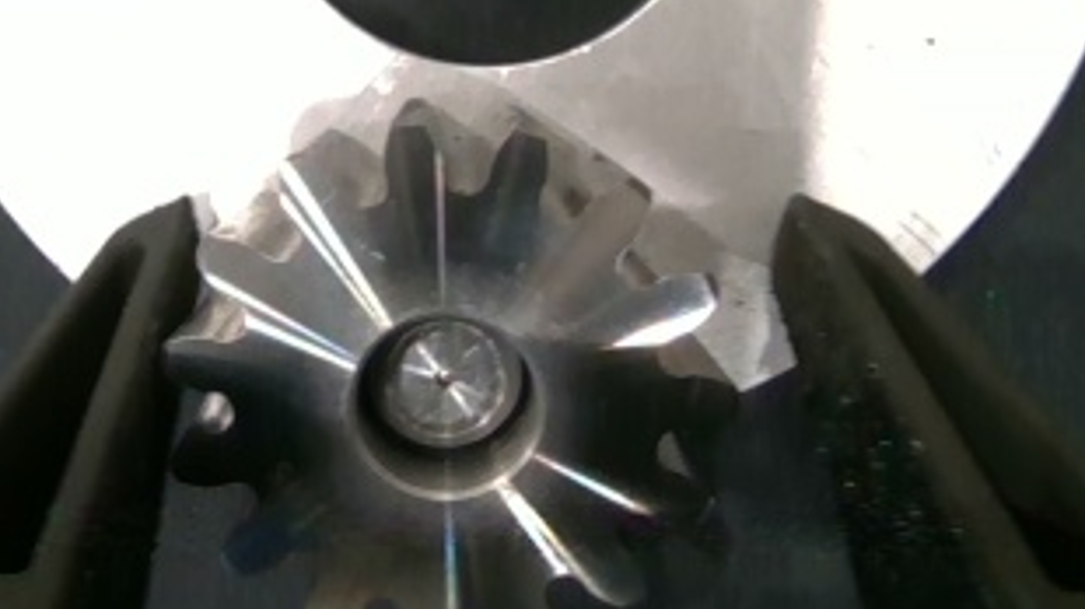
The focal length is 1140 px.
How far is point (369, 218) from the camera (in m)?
0.104
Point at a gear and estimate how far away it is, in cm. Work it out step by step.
Location: (439, 358)
Edge pixels: (206, 398), (699, 364)
Span in the image = √((699 - 206)² + (398 - 364)²) = 494 px
Actual span ≈ 4.5 cm
Depth = focal length · actual span / span in the image = 1140 · 4.5 / 494 = 10.4 cm
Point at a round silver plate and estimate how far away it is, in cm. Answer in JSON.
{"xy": [845, 61], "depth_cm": 12.1}
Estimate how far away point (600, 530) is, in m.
0.103
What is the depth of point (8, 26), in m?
0.123
